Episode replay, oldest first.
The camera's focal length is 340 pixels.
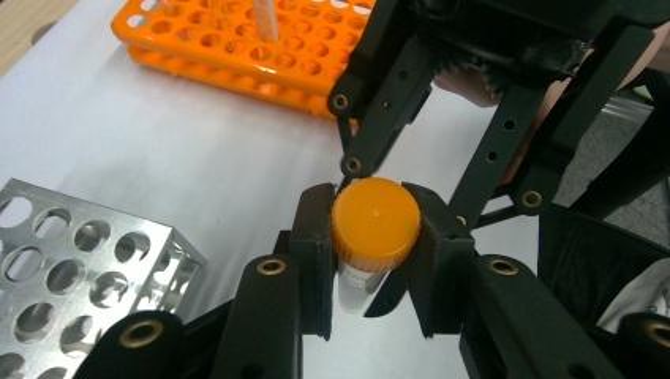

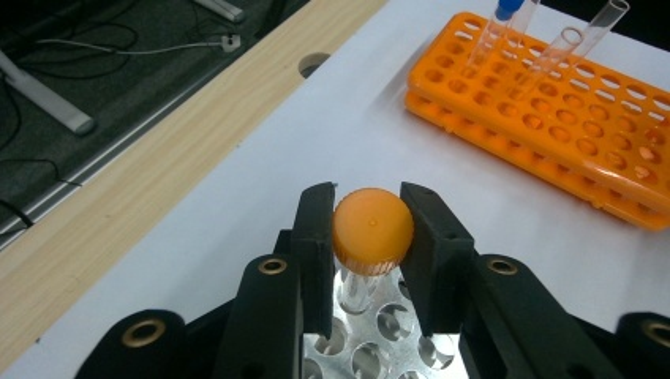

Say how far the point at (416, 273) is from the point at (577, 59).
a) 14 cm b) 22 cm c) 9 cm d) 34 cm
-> d
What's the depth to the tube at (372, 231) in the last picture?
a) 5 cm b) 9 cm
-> b
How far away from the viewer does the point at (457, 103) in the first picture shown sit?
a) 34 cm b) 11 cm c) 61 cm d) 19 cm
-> a
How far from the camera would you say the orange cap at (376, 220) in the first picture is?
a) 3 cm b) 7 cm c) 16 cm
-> b
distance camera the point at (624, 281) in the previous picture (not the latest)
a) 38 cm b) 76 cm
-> a
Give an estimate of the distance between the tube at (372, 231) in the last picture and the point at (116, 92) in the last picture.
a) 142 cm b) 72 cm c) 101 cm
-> a
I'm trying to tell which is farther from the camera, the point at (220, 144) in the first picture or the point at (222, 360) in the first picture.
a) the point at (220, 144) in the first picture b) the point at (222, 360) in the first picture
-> a
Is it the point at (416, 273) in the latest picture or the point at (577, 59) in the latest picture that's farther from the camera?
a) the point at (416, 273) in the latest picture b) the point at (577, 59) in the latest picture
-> b
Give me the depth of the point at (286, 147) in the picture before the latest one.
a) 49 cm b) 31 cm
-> b
